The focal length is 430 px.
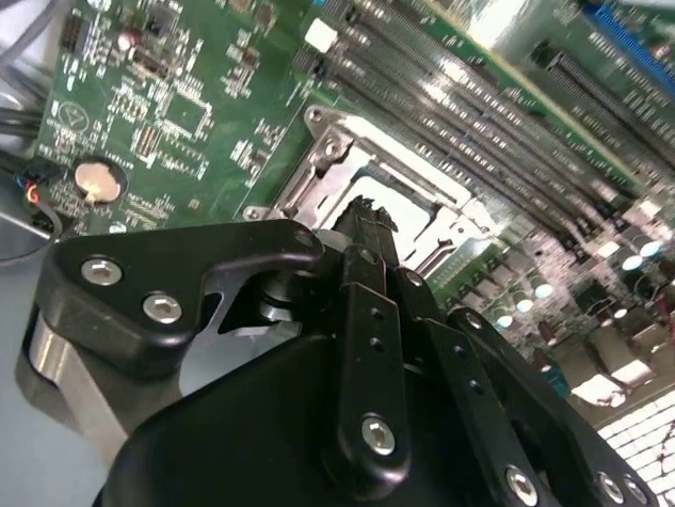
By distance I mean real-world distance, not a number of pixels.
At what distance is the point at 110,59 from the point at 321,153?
9.0cm

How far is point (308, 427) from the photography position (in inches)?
2.62

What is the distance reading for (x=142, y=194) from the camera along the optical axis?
0.645 feet

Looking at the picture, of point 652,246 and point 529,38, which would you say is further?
point 652,246

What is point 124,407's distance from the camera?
0.208 ft

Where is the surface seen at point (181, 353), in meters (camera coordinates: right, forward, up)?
(-0.026, 0.070, -0.017)

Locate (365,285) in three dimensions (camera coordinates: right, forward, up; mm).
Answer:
(7, 106, -8)

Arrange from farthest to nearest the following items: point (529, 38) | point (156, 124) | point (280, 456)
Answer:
point (156, 124) → point (529, 38) → point (280, 456)

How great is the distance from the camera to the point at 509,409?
0.098m

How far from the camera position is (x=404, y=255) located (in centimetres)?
20.2

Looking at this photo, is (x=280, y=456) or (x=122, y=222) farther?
(x=122, y=222)

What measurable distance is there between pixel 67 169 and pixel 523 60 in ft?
0.650

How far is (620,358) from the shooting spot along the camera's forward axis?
0.214m

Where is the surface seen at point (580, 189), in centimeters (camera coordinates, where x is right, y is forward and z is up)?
(10.5, 18.2, 2.8)

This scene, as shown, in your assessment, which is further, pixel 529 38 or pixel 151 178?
pixel 151 178

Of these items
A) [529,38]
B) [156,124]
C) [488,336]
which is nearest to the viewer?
[488,336]

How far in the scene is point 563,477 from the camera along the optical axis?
8.1cm

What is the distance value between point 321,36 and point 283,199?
2.80 inches

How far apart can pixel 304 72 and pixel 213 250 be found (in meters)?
0.084

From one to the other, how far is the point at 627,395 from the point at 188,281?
0.238 meters

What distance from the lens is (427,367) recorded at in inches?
3.58

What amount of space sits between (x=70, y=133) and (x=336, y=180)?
0.117 meters

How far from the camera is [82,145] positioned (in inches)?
7.23
